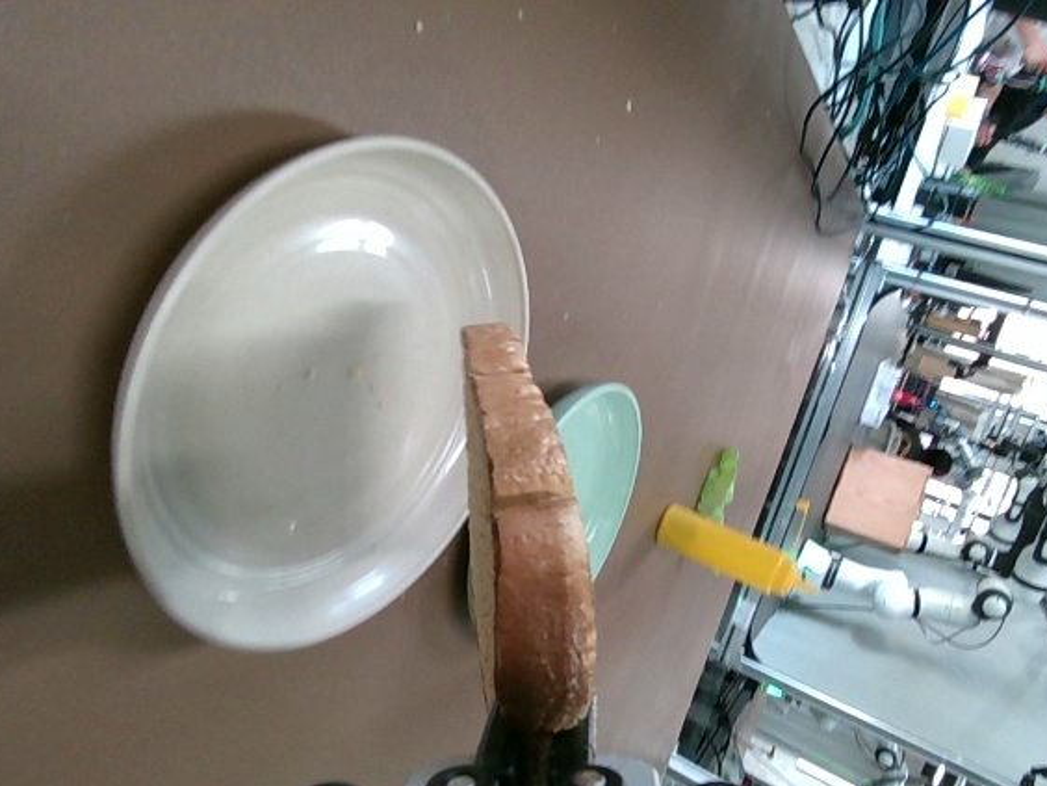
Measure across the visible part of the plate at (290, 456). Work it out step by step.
Real span ≈ 18.5 cm
Opposite edges: (226, 643), (397, 138)
Apparent span = √((397 - 226)² + (643 - 138)²) = 533 px
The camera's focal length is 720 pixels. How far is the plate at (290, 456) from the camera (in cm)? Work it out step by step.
Depth = focal length × real span / apparent span = 720 × 18.5 / 533 = 25.0 cm
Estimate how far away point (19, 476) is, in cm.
19.7
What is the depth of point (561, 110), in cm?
36.0
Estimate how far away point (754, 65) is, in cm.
56.6
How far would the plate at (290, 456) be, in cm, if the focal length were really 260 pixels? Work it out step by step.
Depth = focal length × real span / apparent span = 260 × 18.5 / 533 = 9.0 cm
